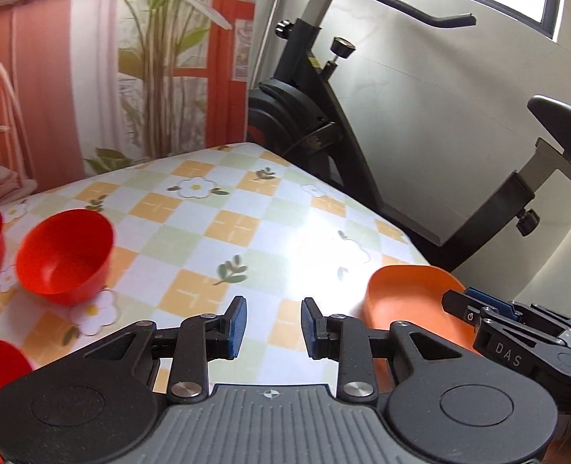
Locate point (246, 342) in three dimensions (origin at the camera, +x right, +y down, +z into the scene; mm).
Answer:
(-35, 100, 249)

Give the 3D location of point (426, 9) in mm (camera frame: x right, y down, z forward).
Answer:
(405, -620, 565)

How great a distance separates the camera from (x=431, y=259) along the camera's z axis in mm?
596

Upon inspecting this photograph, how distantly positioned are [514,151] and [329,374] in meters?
0.76

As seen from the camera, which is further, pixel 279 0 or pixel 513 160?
pixel 279 0

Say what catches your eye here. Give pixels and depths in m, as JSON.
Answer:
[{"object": "orange square plate", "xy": [407, 294], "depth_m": 0.319}, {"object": "table", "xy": [215, 220], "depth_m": 0.363}]

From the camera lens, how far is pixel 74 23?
295 millimetres

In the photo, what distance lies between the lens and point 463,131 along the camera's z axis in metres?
0.67

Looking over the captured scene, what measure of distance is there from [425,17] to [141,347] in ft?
2.78

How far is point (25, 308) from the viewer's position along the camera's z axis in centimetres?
20.7

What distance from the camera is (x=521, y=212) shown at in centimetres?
41.2

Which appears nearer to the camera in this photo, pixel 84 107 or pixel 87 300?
pixel 87 300

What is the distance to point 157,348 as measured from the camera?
0.09m

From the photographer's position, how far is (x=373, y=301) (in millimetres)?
302

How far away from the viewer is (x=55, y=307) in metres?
0.22

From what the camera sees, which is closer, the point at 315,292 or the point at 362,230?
the point at 315,292

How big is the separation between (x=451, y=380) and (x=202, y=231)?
324 millimetres

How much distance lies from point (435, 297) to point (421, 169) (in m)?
0.61
